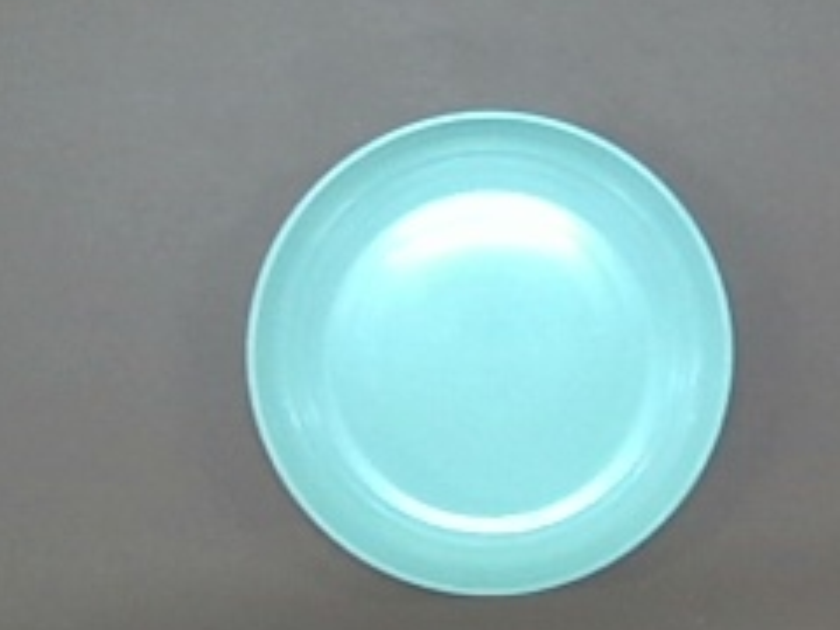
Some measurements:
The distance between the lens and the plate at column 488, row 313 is 57 centimetres.
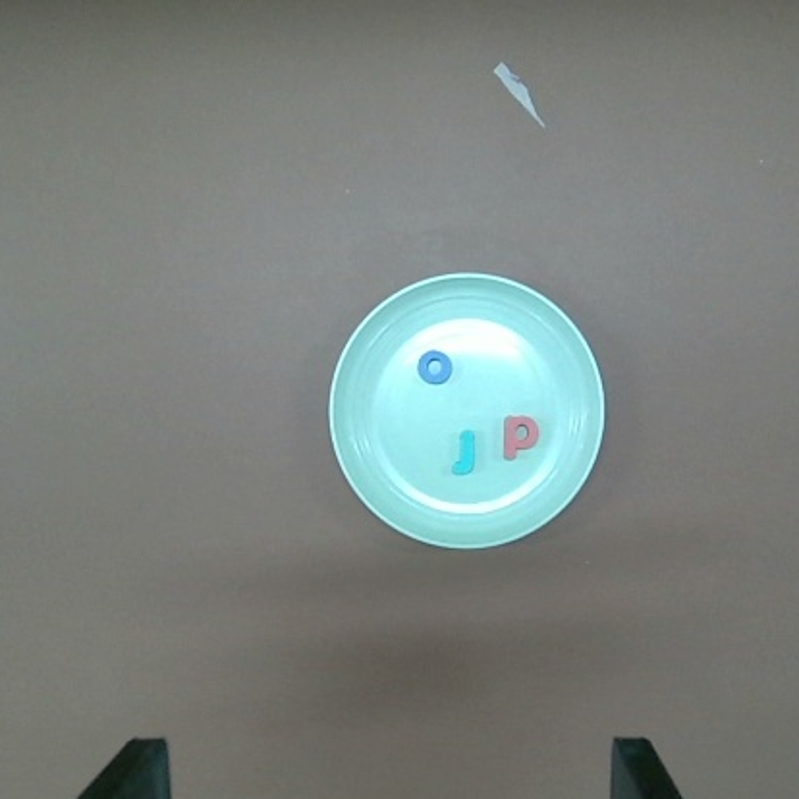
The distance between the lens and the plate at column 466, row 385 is 56 centimetres.
